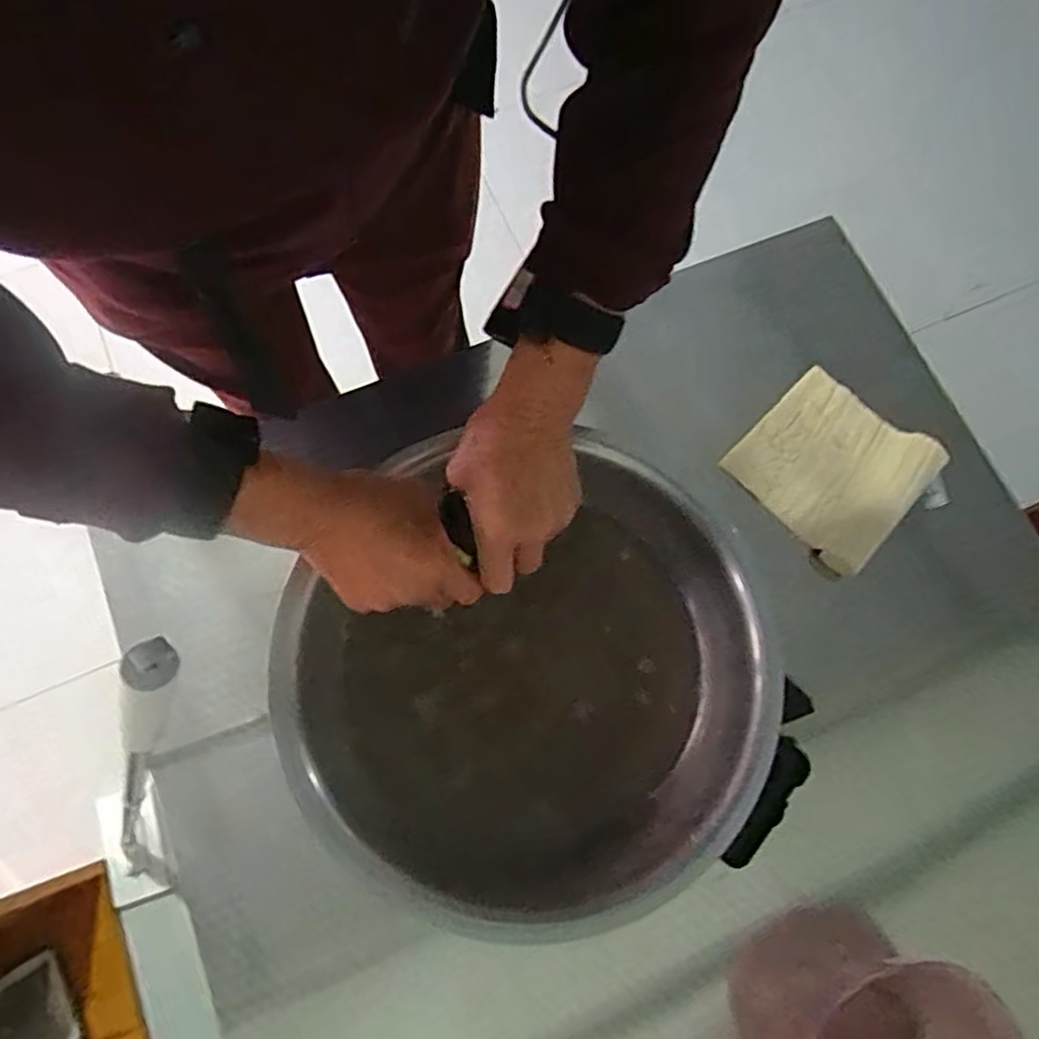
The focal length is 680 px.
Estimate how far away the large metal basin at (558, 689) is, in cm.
52.5
